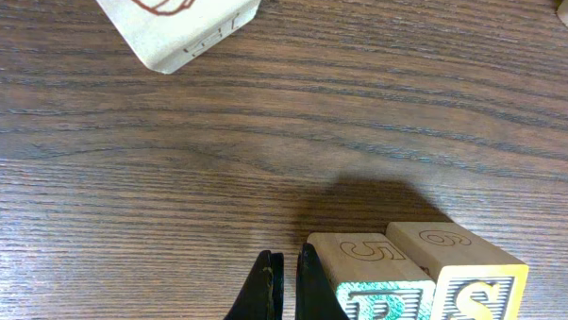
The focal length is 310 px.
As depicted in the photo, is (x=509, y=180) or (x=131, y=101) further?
(x=509, y=180)

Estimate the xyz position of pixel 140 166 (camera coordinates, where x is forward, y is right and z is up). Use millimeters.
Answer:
(98, -46, -2)

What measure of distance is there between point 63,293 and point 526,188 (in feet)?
0.587

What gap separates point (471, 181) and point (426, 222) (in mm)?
24

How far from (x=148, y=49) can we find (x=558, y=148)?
15.3 centimetres

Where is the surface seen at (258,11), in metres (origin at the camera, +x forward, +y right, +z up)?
(0.094, -0.008, 0.046)

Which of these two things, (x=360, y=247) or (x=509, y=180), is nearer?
(x=360, y=247)

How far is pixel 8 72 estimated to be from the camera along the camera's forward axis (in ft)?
0.282

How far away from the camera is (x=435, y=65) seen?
10.8 centimetres

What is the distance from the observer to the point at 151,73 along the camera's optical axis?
9.3 centimetres

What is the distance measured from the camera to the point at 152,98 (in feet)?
0.309

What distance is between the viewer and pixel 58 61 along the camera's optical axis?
3.45 inches

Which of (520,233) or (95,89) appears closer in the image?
(95,89)

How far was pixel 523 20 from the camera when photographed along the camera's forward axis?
0.361 ft

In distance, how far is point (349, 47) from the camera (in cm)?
10.1

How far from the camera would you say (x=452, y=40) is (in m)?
0.107

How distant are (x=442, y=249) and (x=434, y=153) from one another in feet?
0.118

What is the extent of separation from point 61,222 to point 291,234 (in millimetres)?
76

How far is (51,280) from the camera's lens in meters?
0.101

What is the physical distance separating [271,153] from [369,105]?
1.49 inches

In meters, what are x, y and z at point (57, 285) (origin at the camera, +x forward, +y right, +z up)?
(0.101, -0.077, -0.042)
